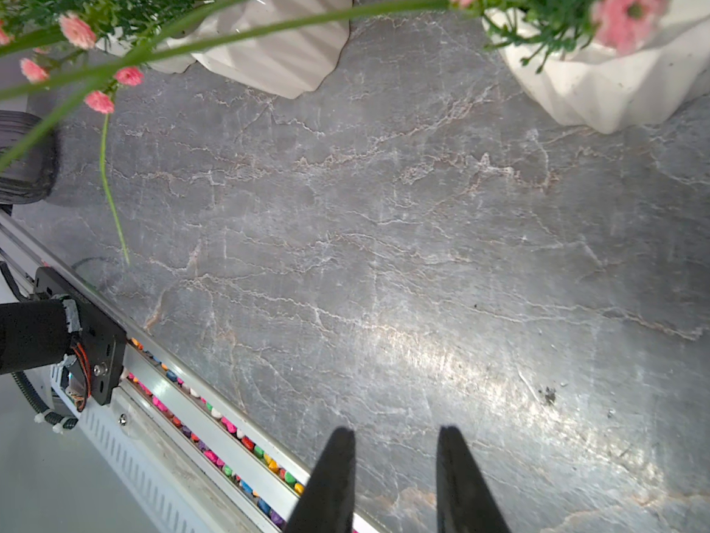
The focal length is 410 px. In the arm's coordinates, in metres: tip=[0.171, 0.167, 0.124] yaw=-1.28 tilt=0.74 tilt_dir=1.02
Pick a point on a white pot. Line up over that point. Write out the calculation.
White pot: at (601, 89)
Where the gripper would land: (520, 351)
Gap right in the picture ≈ 0.040 m
Gap up in the picture ≈ 0.091 m
Picture right, in the arm's axes = (cos(yaw), sin(yaw)) = (cos(-1.28), sin(-1.28)) = (0.287, -0.958)
Picture up, in the arm's axes = (-sin(yaw), cos(yaw)) = (0.958, 0.287)
Move = gap right * picture right + gap up * picture up = 0.040 * (0.287, -0.958) + 0.091 * (0.958, 0.287) = (0.099, -0.012) m
New position = tip + move = (0.171, 0.167) + (0.099, -0.012) = (0.270, 0.155) m
Length of the move = sqrt(0.099^2 + (-0.012)^2) = 0.100 m
Lined up before the move (within 0.02 m)? 0.100 >= 0.02, so no
